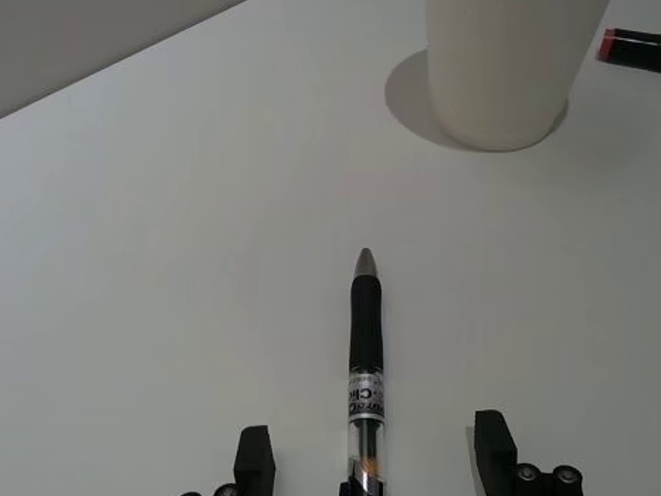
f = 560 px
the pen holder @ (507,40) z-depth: 21.4 cm
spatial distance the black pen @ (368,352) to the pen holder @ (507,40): 13.1 cm
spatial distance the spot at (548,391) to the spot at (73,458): 16.3 cm
